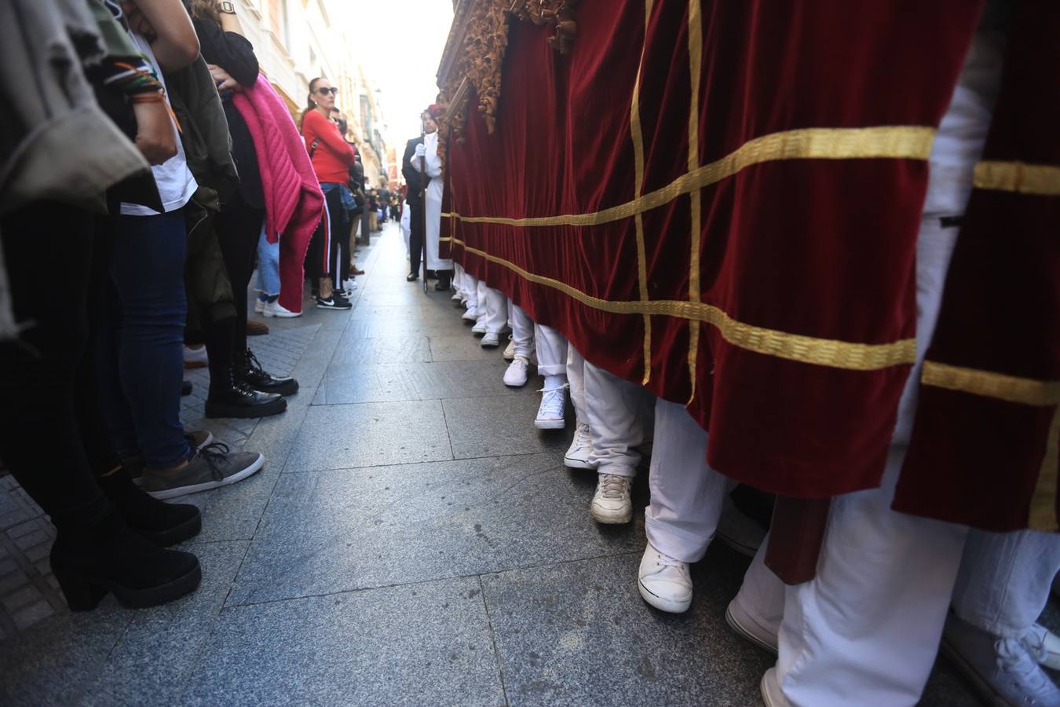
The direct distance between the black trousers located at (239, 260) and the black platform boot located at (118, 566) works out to 1.032 m.
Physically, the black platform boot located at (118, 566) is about 0.264 m in length.
